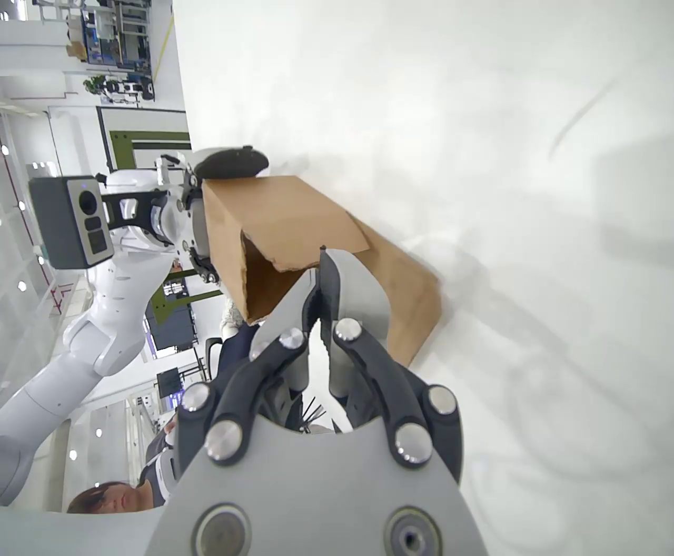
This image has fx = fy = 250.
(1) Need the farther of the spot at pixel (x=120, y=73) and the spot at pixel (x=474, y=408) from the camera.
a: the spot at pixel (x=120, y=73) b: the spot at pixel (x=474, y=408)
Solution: a
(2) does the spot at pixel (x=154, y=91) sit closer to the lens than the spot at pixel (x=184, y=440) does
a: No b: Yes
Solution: a
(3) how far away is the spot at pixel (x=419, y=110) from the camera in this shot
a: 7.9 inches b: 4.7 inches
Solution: b
